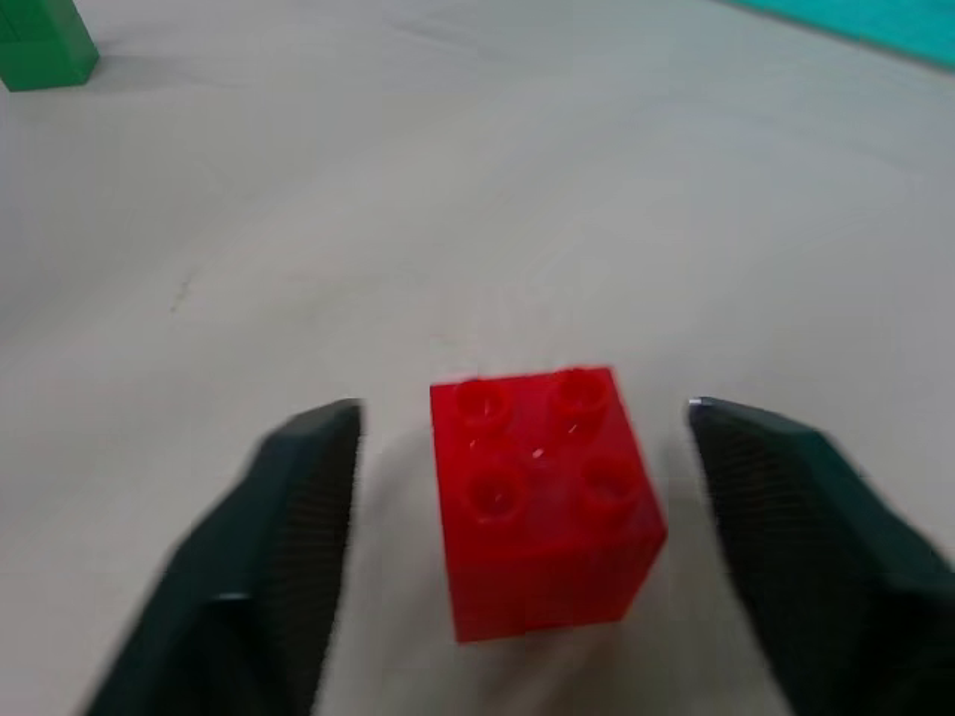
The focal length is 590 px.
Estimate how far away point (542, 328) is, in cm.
15.5
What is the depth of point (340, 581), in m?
0.087
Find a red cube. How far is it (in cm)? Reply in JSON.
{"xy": [546, 497], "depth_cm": 8.3}
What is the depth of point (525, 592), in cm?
9.0
